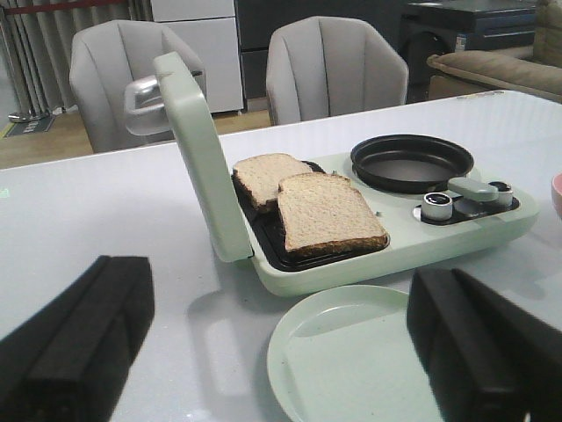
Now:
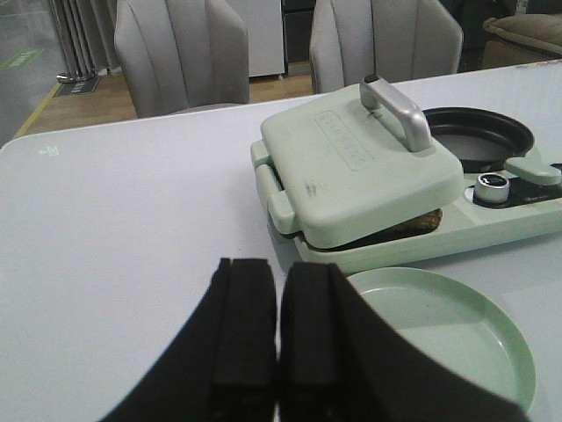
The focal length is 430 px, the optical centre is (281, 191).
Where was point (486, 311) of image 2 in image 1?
hidden
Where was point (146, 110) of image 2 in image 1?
[102, 146]
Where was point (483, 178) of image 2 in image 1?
[428, 197]
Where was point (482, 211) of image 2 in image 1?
[429, 228]
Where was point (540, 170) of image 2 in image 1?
[479, 188]
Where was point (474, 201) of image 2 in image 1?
[422, 219]
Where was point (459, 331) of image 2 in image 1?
hidden
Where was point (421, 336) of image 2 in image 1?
[378, 351]
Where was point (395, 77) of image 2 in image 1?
[348, 109]
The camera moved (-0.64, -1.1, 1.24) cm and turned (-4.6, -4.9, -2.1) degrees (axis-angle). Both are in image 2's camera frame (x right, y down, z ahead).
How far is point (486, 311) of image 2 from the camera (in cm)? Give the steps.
In image 1: hidden, so can't triangulate
Depth by eye ~ 39.6 cm
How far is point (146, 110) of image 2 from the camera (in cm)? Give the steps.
In image 1: (102, 146)
Lens distortion: small
With the camera's turn undone = (102, 146) rotated by (4.6, 4.9, 2.1) degrees = (144, 107)
Disparity in y = 107 - 110 = -3 px, too small to triangulate
Depth by eye ~ 159.0 cm
